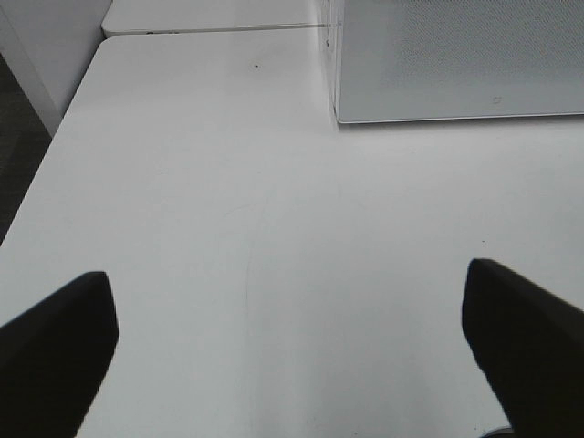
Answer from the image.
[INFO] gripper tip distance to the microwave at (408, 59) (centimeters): 40.9
